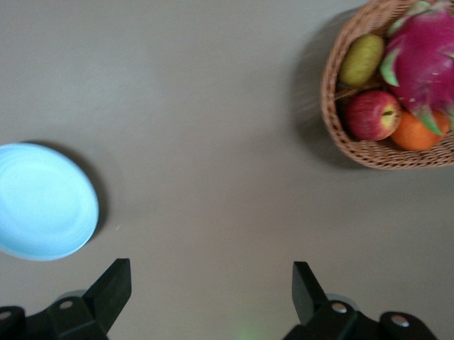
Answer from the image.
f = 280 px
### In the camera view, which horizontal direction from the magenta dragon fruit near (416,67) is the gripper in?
left

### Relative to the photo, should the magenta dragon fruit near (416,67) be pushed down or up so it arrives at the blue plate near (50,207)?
down

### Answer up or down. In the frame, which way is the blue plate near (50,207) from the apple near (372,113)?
down

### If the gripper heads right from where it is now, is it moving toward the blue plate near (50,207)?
No.

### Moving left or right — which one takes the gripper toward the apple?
right

